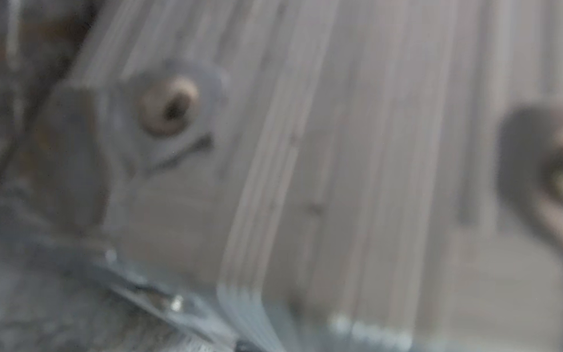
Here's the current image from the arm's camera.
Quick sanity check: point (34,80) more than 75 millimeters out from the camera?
Nope.
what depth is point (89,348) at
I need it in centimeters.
About 5.5 centimeters.
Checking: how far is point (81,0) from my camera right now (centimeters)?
Roughly 4.7 centimeters from the viewpoint.
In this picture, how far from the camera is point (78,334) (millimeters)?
Roughly 53 millimeters from the viewpoint.
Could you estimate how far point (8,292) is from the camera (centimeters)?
The camera is 4.0 centimeters from point (8,292).
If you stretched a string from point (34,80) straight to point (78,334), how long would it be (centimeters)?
Around 3.4 centimeters, point to point.
